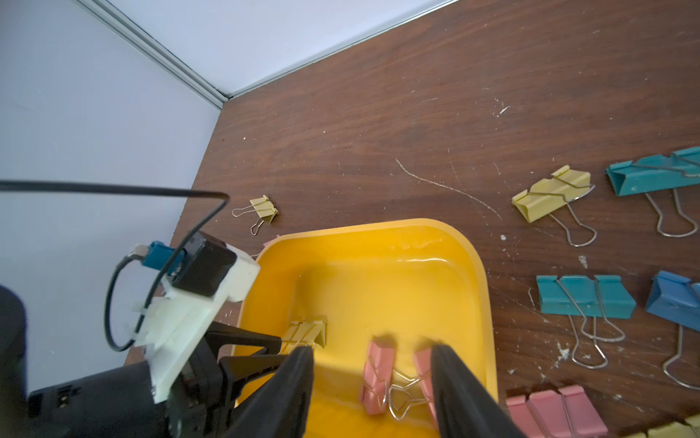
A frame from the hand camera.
1. Should a rope on the pink clip at (587, 423) be pulled leftwards to centre it in the frame?
Yes.
2. Would the test x < width / 2 evaluate to true for the pink clip at (587, 423)?
No.
3. To look directly at the teal clip at (618, 303), should a person sharing the camera's viewpoint turn left or right?
Right.
